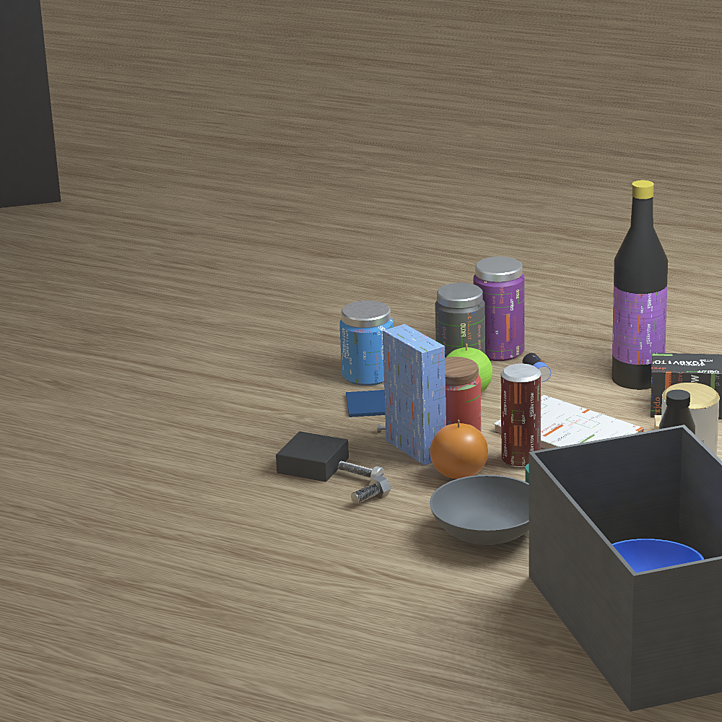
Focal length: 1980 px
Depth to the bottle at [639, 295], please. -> about 280 cm
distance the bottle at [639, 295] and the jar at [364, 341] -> about 40 cm
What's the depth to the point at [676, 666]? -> about 214 cm
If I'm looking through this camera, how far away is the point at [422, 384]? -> about 262 cm
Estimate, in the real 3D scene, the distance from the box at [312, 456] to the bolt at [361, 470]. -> about 7 cm
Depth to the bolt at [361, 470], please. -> about 264 cm
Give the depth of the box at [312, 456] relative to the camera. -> about 265 cm
